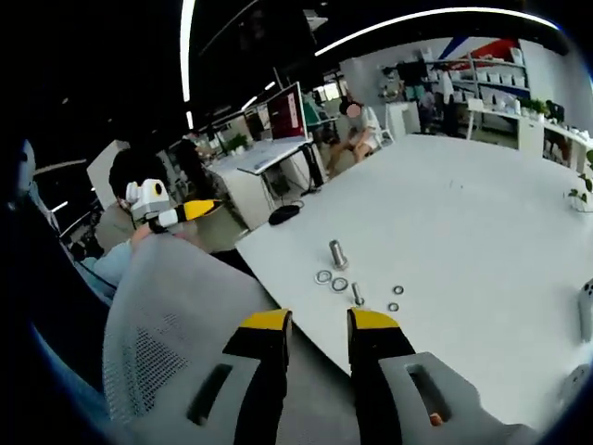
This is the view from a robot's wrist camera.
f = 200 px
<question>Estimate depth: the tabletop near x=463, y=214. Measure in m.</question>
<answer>It's roughly 0.390 meters from the lens.</answer>
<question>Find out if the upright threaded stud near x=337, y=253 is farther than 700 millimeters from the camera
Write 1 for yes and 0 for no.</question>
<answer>0</answer>
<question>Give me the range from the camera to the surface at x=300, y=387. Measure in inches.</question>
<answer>It's roughly 8.2 inches from the lens.</answer>
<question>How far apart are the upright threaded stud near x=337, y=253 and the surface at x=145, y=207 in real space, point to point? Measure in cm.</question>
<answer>~37.1 centimeters</answer>
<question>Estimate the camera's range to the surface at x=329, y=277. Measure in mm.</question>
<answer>Around 388 millimeters.</answer>
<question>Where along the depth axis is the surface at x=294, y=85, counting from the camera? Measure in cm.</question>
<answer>Depth: 64.4 centimeters.</answer>
